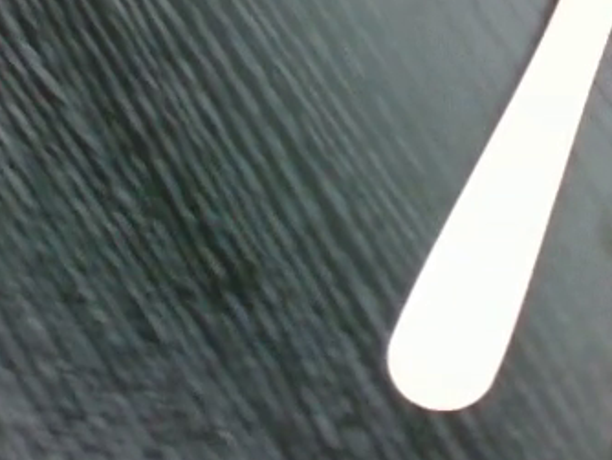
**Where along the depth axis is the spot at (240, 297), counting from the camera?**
0.246 m

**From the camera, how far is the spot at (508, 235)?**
0.253 m

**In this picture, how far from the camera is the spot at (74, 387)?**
0.240 m

